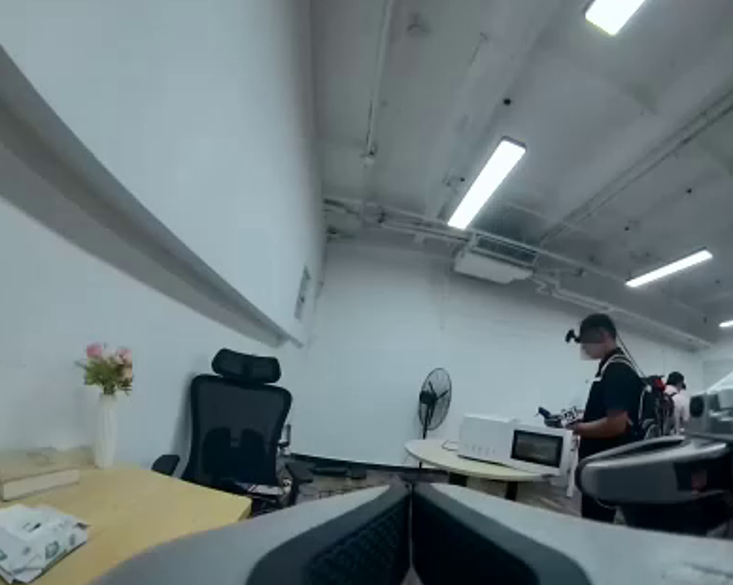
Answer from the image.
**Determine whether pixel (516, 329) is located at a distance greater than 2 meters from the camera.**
yes

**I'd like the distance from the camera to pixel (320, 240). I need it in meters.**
3.813

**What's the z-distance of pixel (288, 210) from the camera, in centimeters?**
227.1

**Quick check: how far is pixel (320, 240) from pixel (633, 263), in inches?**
187.3

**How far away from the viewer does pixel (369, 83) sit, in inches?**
79.5

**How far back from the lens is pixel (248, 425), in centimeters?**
141.1

